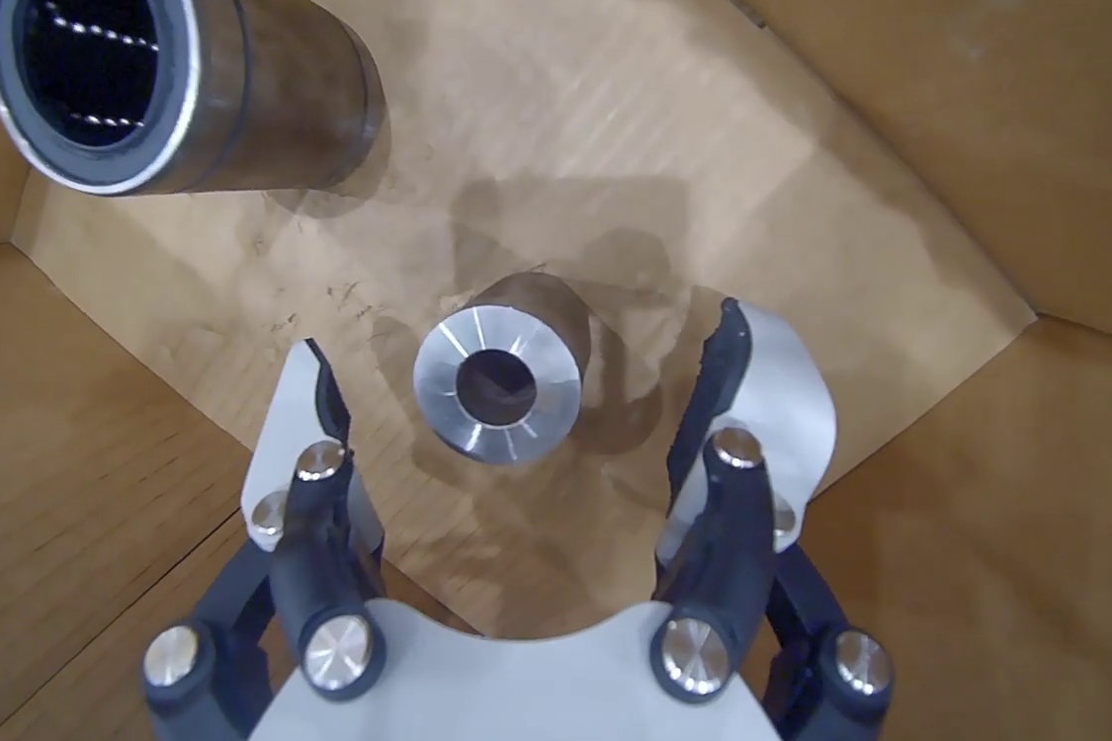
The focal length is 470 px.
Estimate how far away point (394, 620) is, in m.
0.062
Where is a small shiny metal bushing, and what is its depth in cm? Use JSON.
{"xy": [495, 399], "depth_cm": 10.8}
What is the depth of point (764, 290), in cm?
13.6
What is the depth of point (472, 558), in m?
0.179
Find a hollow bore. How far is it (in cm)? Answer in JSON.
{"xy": [178, 73], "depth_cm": 7.3}
